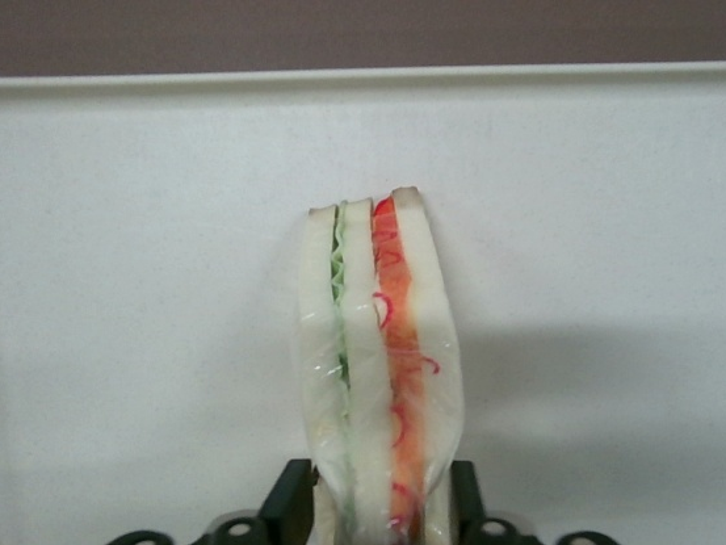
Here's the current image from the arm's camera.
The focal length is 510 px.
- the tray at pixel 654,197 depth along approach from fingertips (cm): 7.1
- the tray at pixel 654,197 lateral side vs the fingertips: right
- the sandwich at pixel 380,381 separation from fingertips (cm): 3.7
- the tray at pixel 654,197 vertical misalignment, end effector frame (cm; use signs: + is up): 9.5
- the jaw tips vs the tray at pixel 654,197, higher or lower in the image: lower
